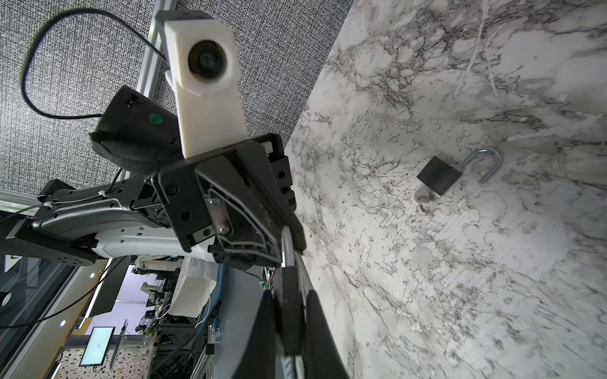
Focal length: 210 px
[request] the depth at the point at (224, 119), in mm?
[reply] 151 millimetres.
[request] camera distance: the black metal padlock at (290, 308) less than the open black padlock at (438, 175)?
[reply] yes
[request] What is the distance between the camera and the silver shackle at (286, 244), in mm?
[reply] Approximately 95 millimetres.
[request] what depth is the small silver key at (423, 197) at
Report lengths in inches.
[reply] 9.1 inches.
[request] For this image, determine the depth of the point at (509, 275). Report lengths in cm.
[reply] It's 16.4 centimetres away.
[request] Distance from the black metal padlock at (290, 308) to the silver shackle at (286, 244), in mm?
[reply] Around 24 millimetres.
